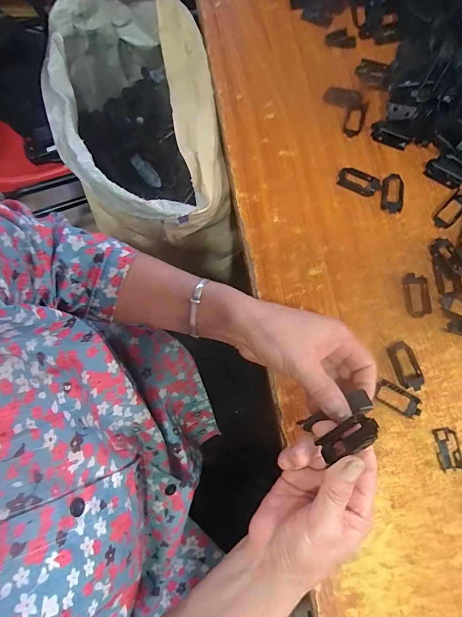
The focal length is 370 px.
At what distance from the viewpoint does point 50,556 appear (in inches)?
9.29

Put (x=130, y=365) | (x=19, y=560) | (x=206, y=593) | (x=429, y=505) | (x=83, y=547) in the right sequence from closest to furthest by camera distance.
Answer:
(x=19, y=560)
(x=83, y=547)
(x=206, y=593)
(x=429, y=505)
(x=130, y=365)

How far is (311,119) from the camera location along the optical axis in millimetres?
472

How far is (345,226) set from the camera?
434mm

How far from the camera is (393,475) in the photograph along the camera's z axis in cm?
36.3

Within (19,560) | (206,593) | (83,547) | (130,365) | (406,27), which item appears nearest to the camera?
(19,560)

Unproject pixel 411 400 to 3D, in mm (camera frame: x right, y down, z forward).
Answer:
(187, 95, 381)

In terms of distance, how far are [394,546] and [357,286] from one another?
10.18 inches

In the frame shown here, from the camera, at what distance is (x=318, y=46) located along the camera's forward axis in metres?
0.502

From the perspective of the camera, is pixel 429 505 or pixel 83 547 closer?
pixel 83 547

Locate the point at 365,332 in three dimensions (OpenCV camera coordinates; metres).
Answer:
(0.147, 0.026, 0.402)

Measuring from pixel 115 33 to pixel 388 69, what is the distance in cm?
43.1

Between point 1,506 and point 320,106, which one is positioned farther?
point 320,106

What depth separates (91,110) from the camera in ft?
2.105

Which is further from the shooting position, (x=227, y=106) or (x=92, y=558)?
(x=227, y=106)

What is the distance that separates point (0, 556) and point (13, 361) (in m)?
0.114

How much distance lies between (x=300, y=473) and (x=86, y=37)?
688 millimetres

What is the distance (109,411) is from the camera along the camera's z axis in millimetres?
349

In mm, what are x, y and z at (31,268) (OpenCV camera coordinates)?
(-166, -33, 306)

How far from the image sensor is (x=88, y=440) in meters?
0.286

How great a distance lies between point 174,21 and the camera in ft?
1.630

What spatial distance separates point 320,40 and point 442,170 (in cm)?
24.8

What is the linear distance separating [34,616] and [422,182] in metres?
0.535
